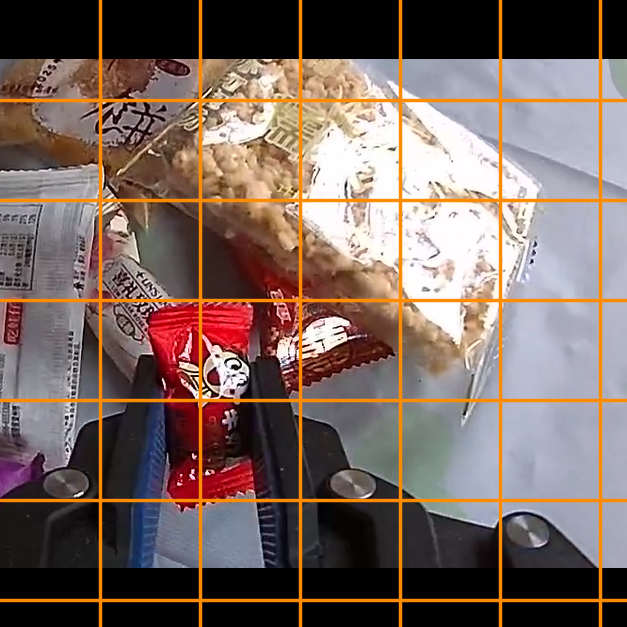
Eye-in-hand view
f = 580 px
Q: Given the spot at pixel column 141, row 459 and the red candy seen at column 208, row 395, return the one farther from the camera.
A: the red candy seen at column 208, row 395
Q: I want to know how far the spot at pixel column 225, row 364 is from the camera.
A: 11.6 centimeters
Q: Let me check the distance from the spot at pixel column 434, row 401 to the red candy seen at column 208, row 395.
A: 7.8 centimeters
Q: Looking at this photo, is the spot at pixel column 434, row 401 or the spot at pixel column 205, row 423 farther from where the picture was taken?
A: the spot at pixel column 434, row 401
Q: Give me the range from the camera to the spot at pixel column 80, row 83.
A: 16.5 centimeters
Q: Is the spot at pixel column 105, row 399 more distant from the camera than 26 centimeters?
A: no
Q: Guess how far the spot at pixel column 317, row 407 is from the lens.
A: 16.3 centimeters
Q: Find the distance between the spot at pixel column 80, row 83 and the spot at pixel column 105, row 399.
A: 10.1 centimeters
